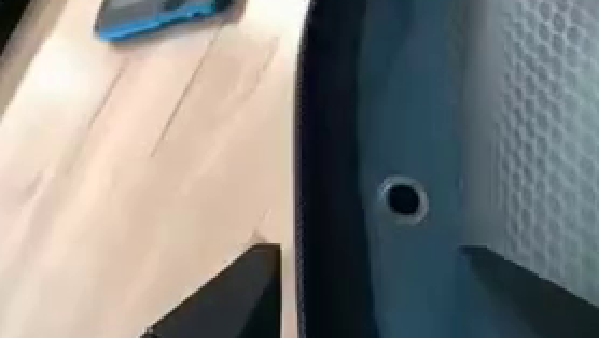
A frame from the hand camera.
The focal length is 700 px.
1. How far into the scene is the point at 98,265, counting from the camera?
350 mm.
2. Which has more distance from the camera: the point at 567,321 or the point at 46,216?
The point at 46,216.
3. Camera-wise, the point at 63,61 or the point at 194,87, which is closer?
The point at 194,87.
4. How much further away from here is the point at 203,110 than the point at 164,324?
262 mm.
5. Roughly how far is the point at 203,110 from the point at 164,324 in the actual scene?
268 mm.
